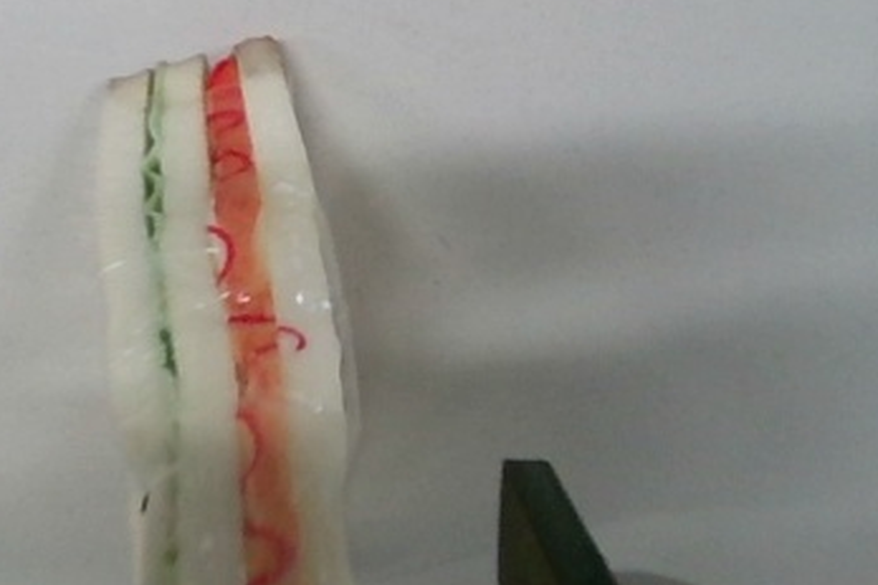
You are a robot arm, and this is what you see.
If we only count the gripper's forward direction, how far is the sandwich located at 231,388 from the fingertips? (in cm)
4 cm along the approach axis.
